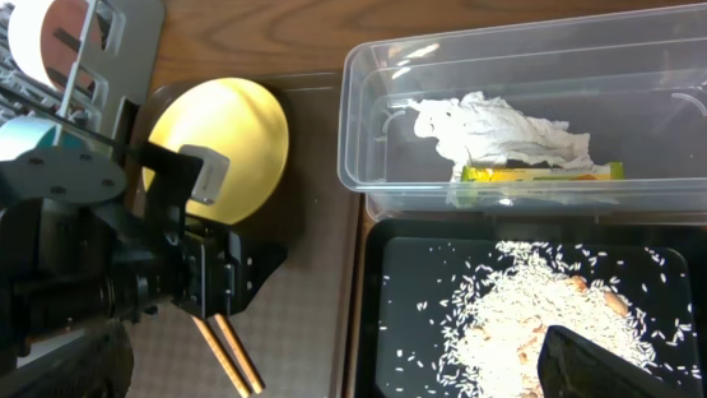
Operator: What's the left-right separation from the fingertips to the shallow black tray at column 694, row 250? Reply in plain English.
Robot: For the shallow black tray at column 694, row 250: 11.4 inches to the right.
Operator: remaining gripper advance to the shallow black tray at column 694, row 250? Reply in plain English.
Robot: 8.4 inches ahead.
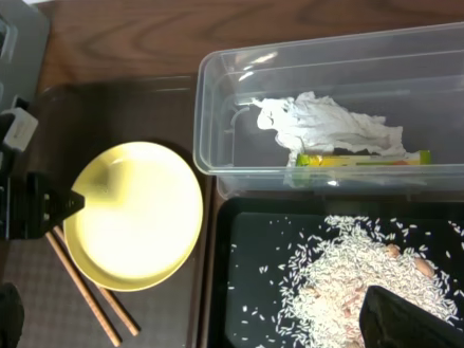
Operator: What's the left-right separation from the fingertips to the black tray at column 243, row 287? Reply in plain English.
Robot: For the black tray at column 243, row 287: 2.4 inches to the right.
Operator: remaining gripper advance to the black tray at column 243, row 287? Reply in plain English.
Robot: 9.0 inches ahead.
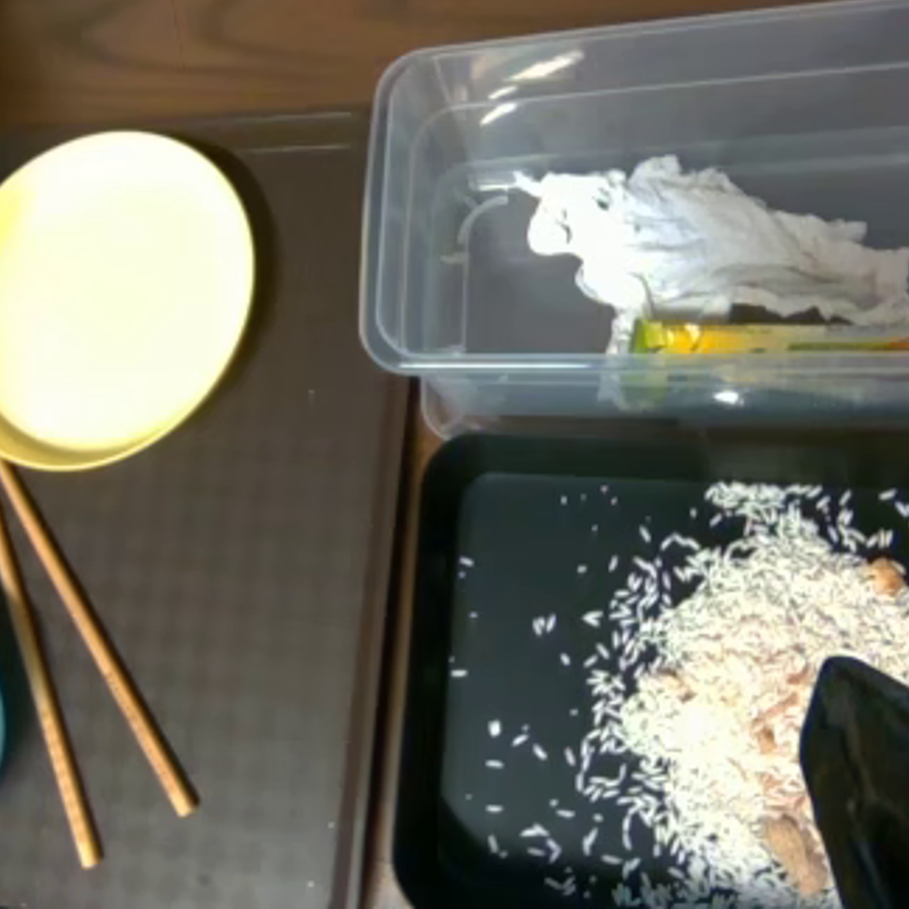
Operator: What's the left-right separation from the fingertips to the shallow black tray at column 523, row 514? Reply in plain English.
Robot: For the shallow black tray at column 523, row 514: 3.0 inches to the right.
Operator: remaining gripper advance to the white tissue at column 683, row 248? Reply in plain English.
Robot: 12.0 inches ahead.
